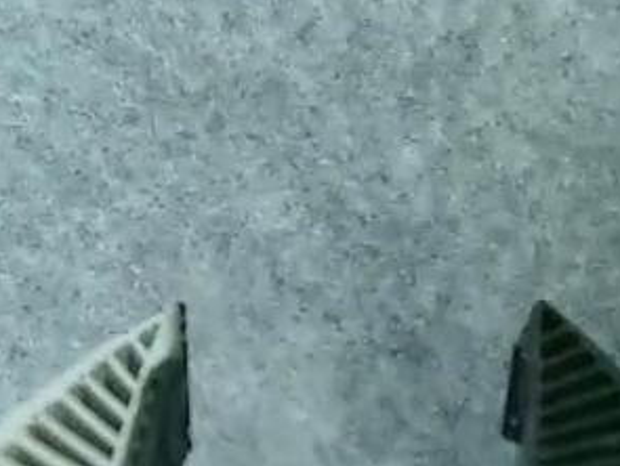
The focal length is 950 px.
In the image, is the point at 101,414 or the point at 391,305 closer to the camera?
the point at 101,414

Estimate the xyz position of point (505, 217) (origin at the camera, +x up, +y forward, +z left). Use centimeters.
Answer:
(0.3, 17.7, -3.6)

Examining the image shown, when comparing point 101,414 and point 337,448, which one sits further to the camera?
point 337,448

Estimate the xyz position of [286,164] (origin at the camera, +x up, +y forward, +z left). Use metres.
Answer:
(0.012, 0.174, 0.004)

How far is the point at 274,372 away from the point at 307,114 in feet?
0.158

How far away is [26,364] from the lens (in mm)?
176

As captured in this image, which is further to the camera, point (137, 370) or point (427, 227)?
point (427, 227)

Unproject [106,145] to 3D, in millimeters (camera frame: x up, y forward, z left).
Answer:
(16, 173, 37)

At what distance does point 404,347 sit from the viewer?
7.03 inches

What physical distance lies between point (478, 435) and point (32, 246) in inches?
3.52

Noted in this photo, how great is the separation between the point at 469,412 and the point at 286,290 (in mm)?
41

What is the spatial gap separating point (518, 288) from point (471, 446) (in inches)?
1.20

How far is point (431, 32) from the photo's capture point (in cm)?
17.2

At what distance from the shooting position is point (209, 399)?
0.584 feet

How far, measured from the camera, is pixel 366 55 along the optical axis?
172mm

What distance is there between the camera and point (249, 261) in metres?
0.176

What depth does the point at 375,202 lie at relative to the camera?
175 mm

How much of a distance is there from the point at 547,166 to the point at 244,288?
0.060m

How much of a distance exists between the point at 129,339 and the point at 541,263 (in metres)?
0.087

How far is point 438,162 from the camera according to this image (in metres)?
0.175

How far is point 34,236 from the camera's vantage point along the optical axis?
0.174 meters
